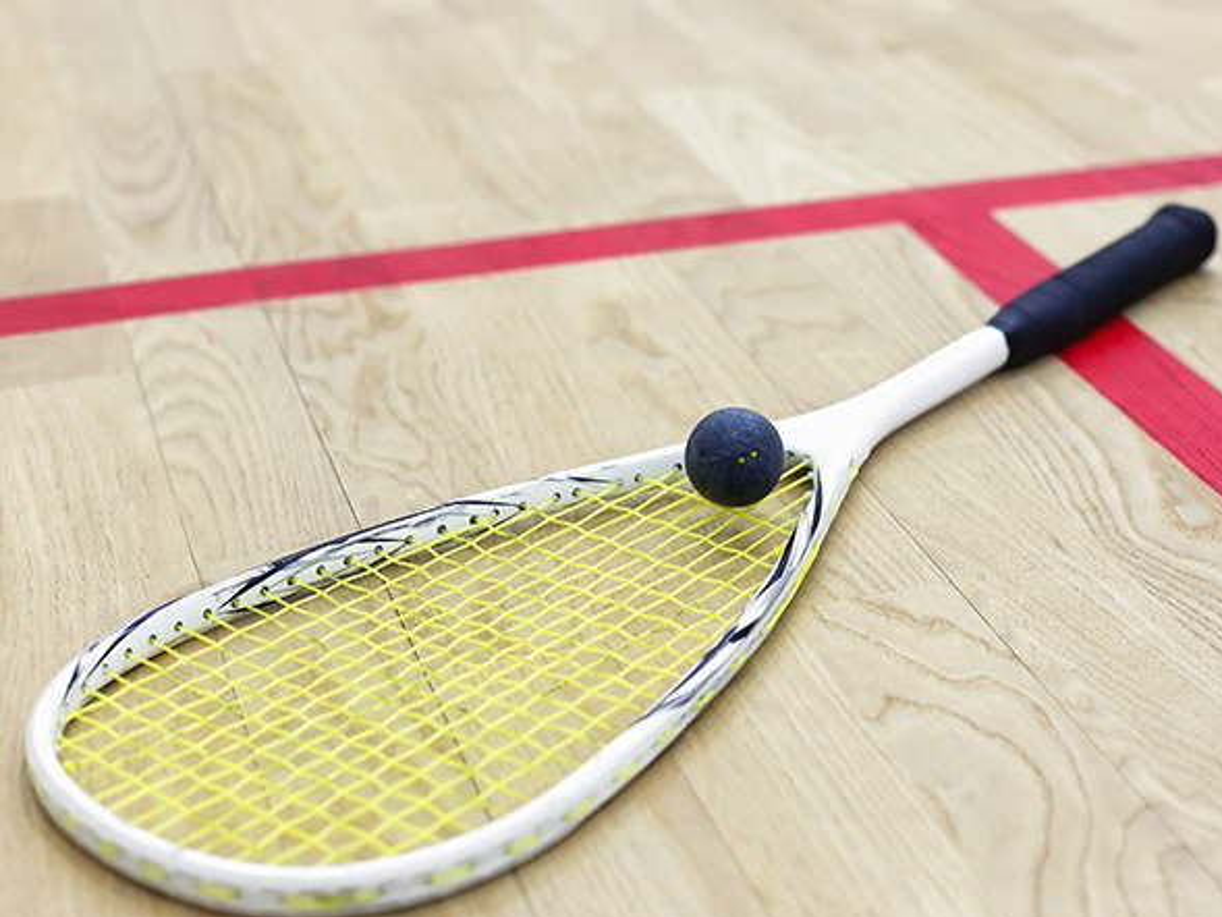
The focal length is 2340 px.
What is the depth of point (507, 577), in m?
1.02
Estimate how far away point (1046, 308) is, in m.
1.19
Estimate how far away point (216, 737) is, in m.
0.92
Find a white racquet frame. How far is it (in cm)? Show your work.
Position in the image: (656, 723)
Edges: (108, 864), (1212, 241)
Apparent size = √((1212 - 108)² + (864 - 241)²) = 1268 px
Actual size ≈ 50.9 cm
Depth = focal length · actual size / apparent size = 2340 · 50.9 / 1268 = 93.9 cm
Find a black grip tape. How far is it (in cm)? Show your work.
Position in the image: (1104, 283)
Edges: (1009, 341), (1212, 218)
Apparent size = √((1212 - 1009)² + (341 - 218)²) = 237 px
Actual size ≈ 12.5 cm
Depth = focal length · actual size / apparent size = 2340 · 12.5 / 237 = 123.4 cm
